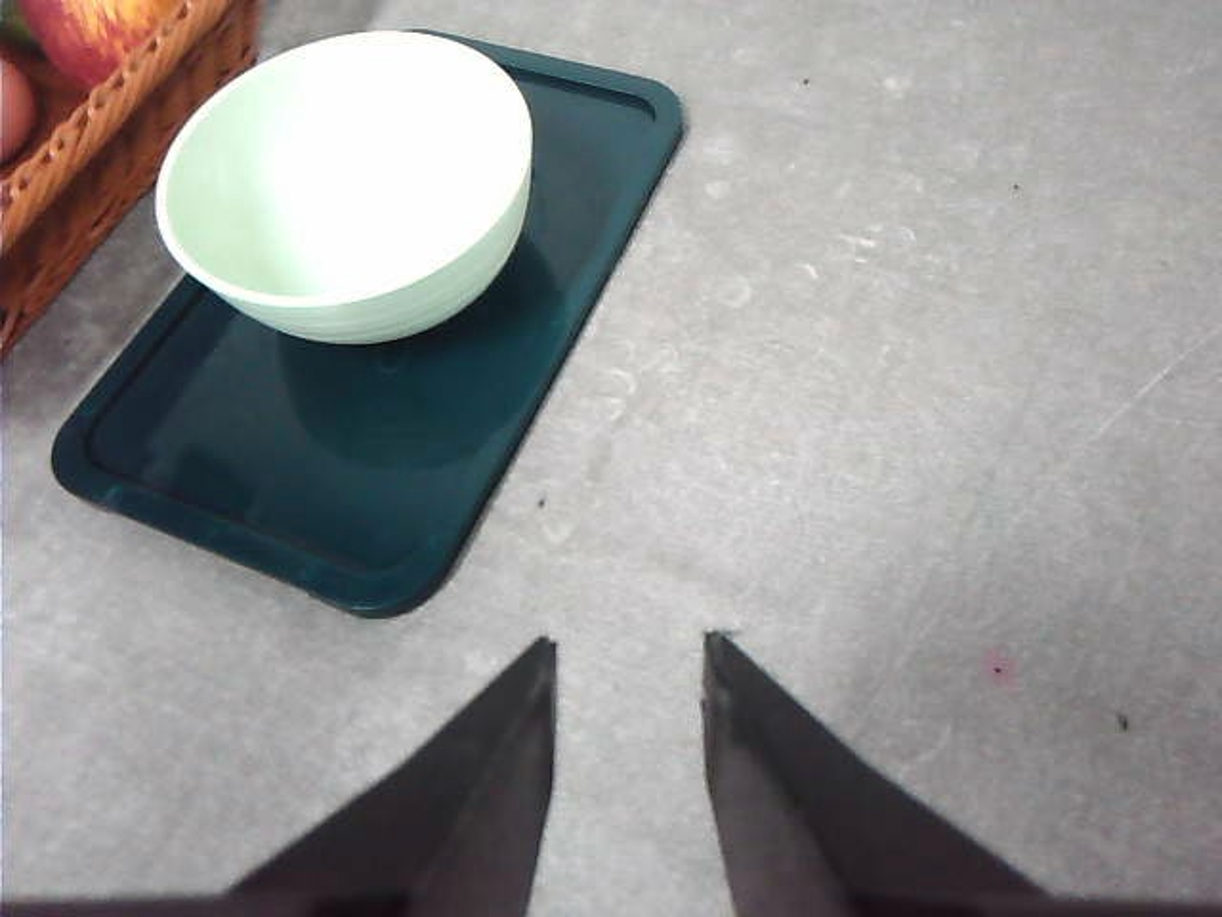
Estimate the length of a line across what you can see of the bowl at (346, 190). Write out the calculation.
Real size ≈ 13.2 cm
Edges: (158, 175), (528, 197)
Size in pixels = √((528 - 158)² + (197 - 175)²) = 371 px
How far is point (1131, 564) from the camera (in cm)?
28.3
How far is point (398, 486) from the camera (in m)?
0.308
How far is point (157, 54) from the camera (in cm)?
34.4
